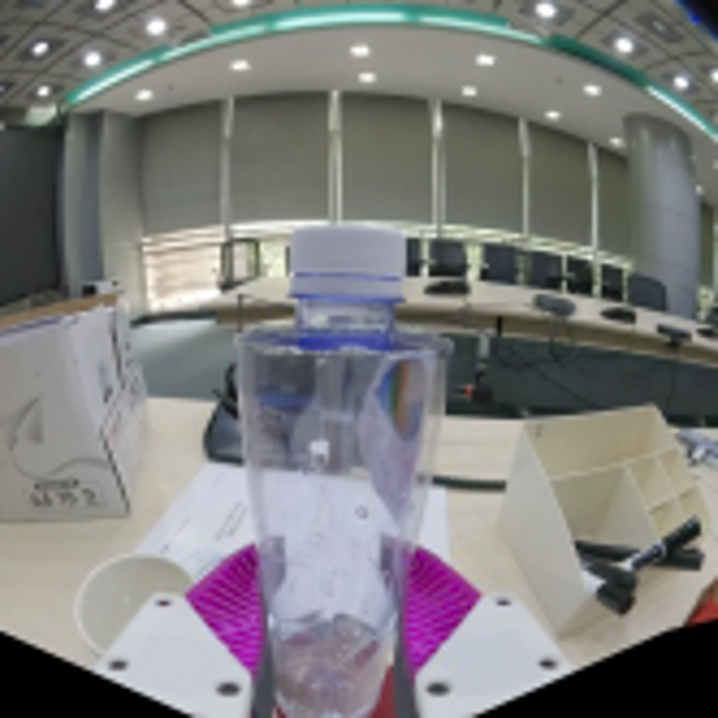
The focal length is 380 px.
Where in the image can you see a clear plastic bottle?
[339,477]

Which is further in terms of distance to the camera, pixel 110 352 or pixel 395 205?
pixel 395 205

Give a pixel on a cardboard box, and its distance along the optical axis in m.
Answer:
[23, 404], 0.250 m

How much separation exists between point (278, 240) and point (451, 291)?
3555 mm

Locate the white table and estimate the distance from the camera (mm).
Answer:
[45, 573], 224 mm

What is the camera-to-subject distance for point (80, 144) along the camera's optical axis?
2.992 meters

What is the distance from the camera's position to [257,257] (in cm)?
451.4

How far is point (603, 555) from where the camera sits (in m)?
0.238

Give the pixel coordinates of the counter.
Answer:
(499, 499)

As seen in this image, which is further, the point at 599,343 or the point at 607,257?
the point at 607,257

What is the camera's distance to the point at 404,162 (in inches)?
177.08

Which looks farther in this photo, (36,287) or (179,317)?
(179,317)

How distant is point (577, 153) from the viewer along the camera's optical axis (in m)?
4.392

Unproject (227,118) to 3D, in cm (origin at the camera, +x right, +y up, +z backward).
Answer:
(-168.8, 330.2, -409.6)

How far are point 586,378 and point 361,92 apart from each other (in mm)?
4434

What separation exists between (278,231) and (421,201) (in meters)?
1.915

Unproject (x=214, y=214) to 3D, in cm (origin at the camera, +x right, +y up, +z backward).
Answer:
(-188.3, 197.5, -451.9)

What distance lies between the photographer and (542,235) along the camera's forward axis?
191.76 inches

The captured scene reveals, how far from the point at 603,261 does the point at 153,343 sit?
6.463 m

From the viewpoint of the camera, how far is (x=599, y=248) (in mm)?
4908

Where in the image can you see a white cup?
(136, 599)

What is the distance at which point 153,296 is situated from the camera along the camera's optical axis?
15.752 feet
